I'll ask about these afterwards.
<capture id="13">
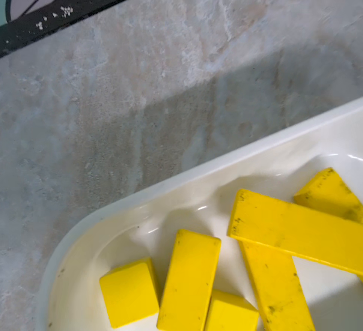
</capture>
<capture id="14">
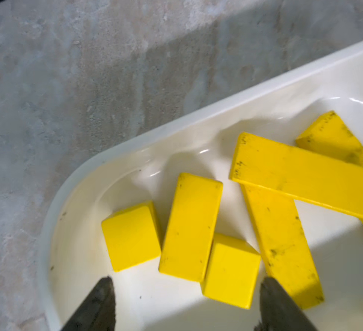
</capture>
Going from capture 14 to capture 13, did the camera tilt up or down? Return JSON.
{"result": "up"}
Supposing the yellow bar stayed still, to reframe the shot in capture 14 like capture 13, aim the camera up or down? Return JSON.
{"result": "up"}
